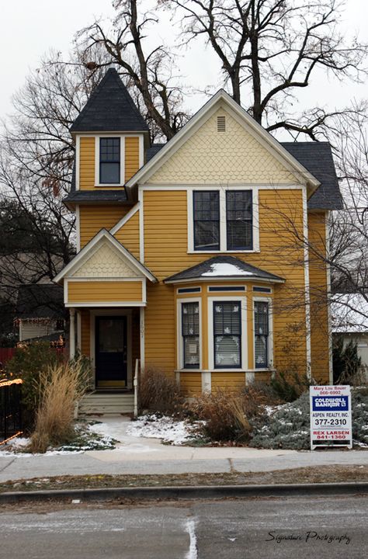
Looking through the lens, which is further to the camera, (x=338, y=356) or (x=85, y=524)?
(x=338, y=356)

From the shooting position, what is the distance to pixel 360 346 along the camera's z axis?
42.1 m

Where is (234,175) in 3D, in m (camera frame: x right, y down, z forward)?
(1.48, -3.04, 22.45)

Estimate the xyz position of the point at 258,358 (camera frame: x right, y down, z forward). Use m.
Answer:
(2.08, 2.19, 21.39)

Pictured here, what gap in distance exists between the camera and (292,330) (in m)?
21.9

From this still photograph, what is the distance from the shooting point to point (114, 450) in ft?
48.3

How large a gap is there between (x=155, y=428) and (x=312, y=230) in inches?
344

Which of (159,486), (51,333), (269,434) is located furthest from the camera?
(51,333)

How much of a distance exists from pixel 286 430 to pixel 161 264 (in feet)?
27.4

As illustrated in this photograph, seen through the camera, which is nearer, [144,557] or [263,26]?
[144,557]

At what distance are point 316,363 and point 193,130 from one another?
25.5 feet

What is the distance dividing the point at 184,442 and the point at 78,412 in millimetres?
5564

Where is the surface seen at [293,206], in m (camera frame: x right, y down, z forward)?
(3.15, -2.10, 22.25)

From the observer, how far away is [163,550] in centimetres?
734

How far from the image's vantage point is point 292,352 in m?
22.0

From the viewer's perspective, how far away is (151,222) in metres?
22.4

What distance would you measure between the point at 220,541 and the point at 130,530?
3.64 feet

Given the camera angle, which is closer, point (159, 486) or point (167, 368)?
point (159, 486)

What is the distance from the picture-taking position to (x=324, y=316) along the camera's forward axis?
22.3 metres

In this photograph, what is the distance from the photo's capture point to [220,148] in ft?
74.0

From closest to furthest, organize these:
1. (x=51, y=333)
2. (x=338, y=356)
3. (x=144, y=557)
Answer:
(x=144, y=557)
(x=338, y=356)
(x=51, y=333)

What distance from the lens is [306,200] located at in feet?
73.5

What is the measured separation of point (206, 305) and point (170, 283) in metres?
1.53
